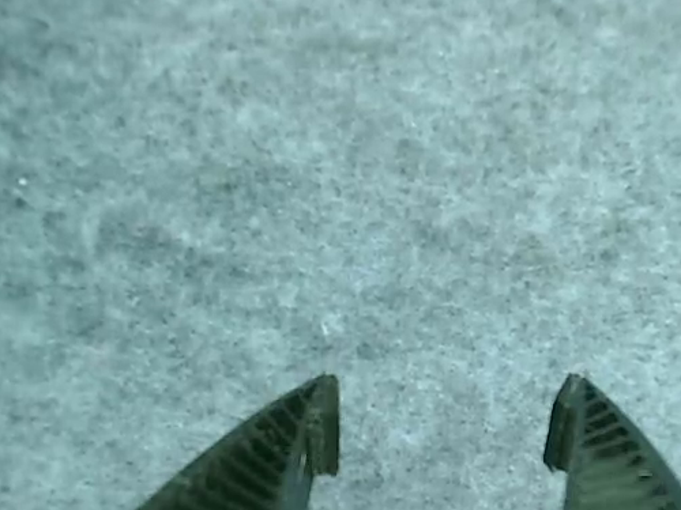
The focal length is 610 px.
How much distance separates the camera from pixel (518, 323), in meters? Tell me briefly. The z-distance from the camera to pixel (518, 323) is 0.134 m.
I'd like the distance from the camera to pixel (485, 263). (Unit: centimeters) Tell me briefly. Seen from the camera, pixel (485, 263) lies at a depth of 13.3 cm.
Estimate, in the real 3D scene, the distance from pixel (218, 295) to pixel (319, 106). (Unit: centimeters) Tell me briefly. As the crow flies, pixel (218, 295) to pixel (319, 106) is 4.4 cm.
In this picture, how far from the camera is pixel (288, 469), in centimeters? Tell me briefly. Along the camera's viewing axis, pixel (288, 469) is 9.7 cm out.
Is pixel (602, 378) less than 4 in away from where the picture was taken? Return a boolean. false
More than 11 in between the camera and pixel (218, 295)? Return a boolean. false
